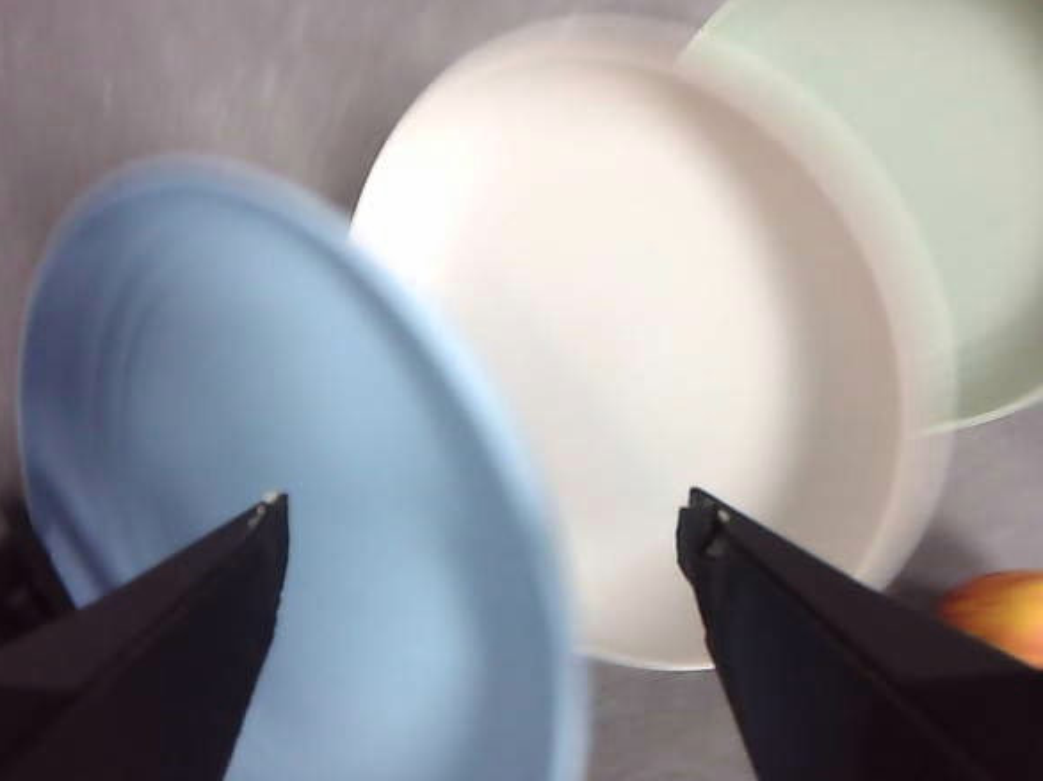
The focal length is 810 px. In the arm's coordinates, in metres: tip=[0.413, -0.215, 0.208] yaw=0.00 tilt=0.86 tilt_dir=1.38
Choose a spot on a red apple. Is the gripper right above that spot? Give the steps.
Red apple: at (997, 607)
Going straight down, the gripper lands at: (435, 586)
Gap right in the picture ≈ 0.233 m
Gap up in the picture ≈ 0.019 m (measured parallel to the ground, though from here the point appears below the landing spot)
Picture right, in the arm's axes = (cos(yaw), sin(yaw)) = (cos(0.00), sin(0.00)) = (1.000, 0.000)
Picture up, in the arm's axes = (-sin(yaw), cos(yaw)) = (0.000, 1.000)
Move = gap right × picture right + gap up × picture up = 0.233 × (1.000, 0.000) + 0.019 × (0.000, 1.000) = (0.233, 0.019) m
New position = tip + move = (0.413, -0.215) + (0.233, 0.019) = (0.646, -0.196) m
Length of the move = √(0.233² + 0.019²) = 0.234 m
Lined up (within 0.02 m)? 0.234 ≥ 0.02, so no
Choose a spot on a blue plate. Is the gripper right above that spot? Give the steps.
Blue plate: at (218, 354)
Going straight down, the gripper lands at: (435, 586)
Gap right in the picture ≈ -0.055 m
Gap up in the picture ≈ 0.057 m
Picture right, in the arm's axes = (cos(yaw), sin(yaw)) = (cos(0.00), sin(0.00)) = (1.000, 0.000)
Picture up, in the arm's axes = (-sin(yaw), cos(yaw)) = (0.000, 1.000)
Move = gap right × picture right + gap up × picture up = -0.055 × (1.000, 0.000) + 0.057 × (0.000, 1.000) = (-0.055, 0.057) m
New position = tip + move = (0.413, -0.215) + (-0.055, 0.057) = (0.358, -0.158) m
Length of the move = √((-0.055)² + 0.057²) = 0.079 m
Lined up (within 0.02 m)? 0.079 ≥ 0.02, so no
